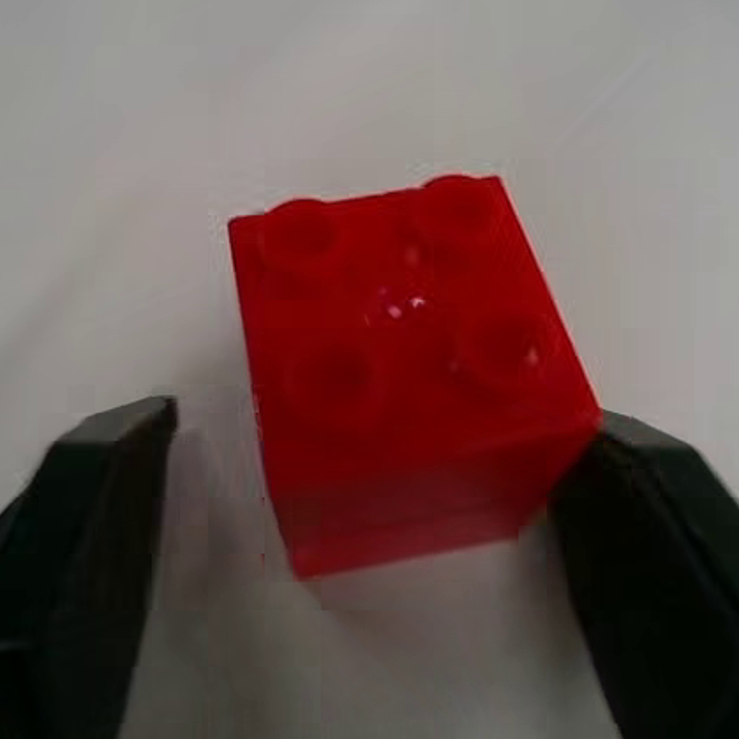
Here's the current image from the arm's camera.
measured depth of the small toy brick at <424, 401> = 7.0 centimetres
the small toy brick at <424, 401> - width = 3.3 centimetres
